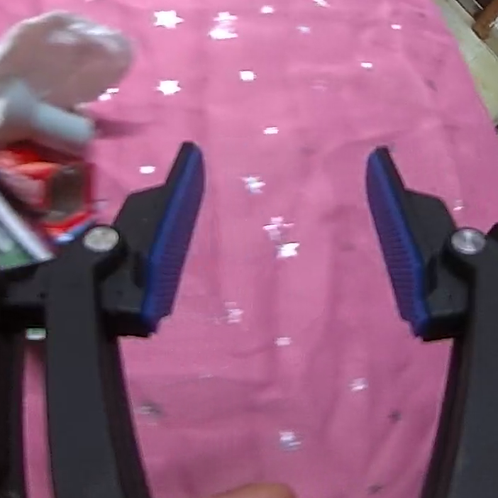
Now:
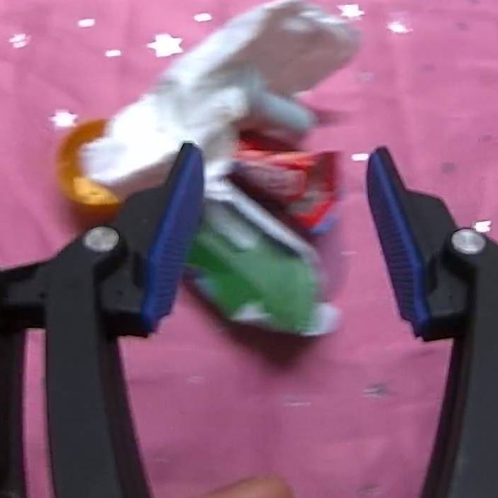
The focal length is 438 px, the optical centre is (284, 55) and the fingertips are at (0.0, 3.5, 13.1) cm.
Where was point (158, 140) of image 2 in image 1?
out of view
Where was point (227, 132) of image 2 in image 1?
out of view
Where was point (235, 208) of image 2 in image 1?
out of view
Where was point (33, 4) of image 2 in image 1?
out of view
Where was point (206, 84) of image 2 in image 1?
out of view
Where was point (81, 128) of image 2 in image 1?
out of view
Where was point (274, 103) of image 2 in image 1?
[47, 114]
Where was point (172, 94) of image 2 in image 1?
out of view
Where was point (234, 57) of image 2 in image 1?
out of view
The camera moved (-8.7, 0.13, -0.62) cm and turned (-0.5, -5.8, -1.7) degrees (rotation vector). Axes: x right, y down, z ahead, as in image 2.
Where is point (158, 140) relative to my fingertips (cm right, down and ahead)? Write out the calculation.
In image 1: out of view, so can't triangulate
Depth by eye: about 15.6 cm
Right of the camera: about -4.7 cm
Down from the camera: about 3.2 cm
Offset = (right, down, depth) - fingertips = (-4.7, 3.2, 15.6) - (0.0, 3.5, 13.1) = (-4.7, -0.3, 2.5) cm
Would closing now pinch that exact spot? no
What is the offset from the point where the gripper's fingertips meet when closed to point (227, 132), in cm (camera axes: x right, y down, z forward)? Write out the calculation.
In image 1: out of view, so can't triangulate
Depth by eye: about 15.2 cm
Right of the camera = (x - centre x) * depth / focal length = (227 - 284) * 15.2 / 438 = -2.0 cm
Down from the camera = (y - centre y) * depth / focal length = (132 - 55) * 15.2 / 438 = 2.7 cm
Offset = (right, down, depth) - fingertips = (-2.0, 2.7, 15.2) - (0.0, 3.5, 13.1) = (-2.0, -0.8, 2.1) cm
Would closing now pinch that exact spot? no
